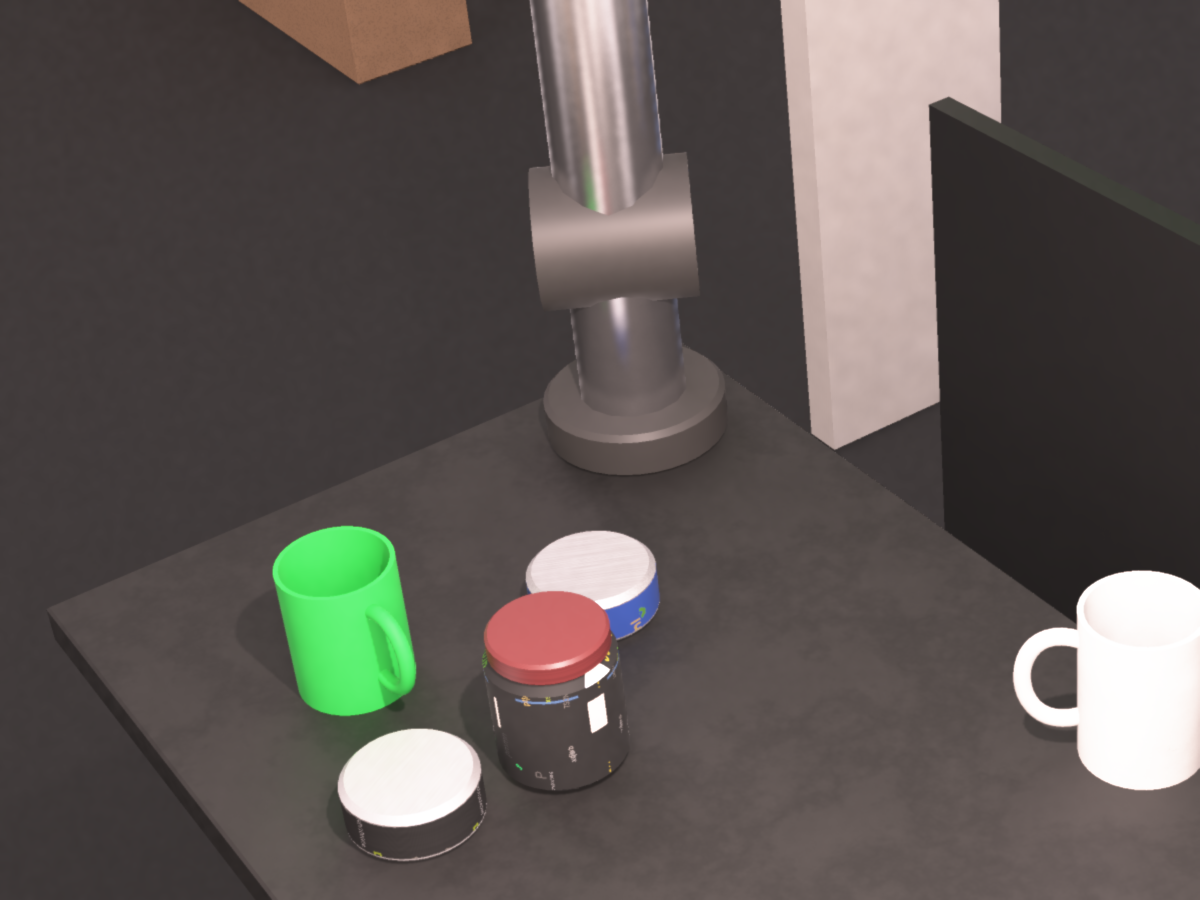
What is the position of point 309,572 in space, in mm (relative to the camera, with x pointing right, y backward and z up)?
(-185, -1609, -78)

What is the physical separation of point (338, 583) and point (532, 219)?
27.9 cm

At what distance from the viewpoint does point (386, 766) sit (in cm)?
149.1

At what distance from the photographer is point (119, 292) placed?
3.809 m

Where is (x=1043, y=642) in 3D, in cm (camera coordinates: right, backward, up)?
(25.4, -144.4, -11.0)

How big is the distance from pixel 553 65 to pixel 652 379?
242 millimetres

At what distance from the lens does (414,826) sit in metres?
1.453

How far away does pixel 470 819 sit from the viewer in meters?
1.474

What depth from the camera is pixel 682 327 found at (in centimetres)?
355.1

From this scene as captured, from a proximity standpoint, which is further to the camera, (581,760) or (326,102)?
(326,102)

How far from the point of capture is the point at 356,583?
1623 mm

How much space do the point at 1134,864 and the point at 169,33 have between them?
3512mm

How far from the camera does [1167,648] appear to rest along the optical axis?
1.400 metres

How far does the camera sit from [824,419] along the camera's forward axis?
3244 millimetres

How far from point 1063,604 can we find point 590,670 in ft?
2.380

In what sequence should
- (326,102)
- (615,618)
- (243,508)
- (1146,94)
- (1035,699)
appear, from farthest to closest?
1. (326,102)
2. (1146,94)
3. (243,508)
4. (615,618)
5. (1035,699)

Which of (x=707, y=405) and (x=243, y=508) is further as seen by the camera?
(x=243, y=508)

